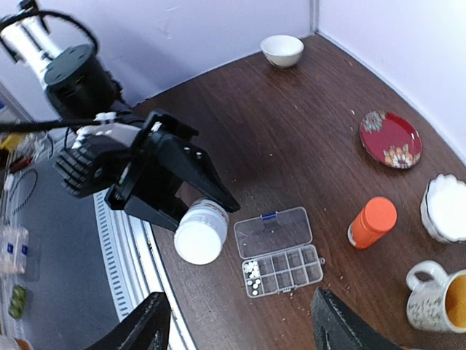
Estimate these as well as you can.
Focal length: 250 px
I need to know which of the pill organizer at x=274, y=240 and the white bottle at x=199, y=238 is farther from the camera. the pill organizer
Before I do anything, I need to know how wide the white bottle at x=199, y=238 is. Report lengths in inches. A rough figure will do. around 1 in
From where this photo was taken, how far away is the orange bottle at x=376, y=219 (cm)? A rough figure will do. around 31 cm
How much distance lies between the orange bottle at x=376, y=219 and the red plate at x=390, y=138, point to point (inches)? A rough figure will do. around 11 in
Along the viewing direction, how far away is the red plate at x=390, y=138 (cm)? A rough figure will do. around 48 cm
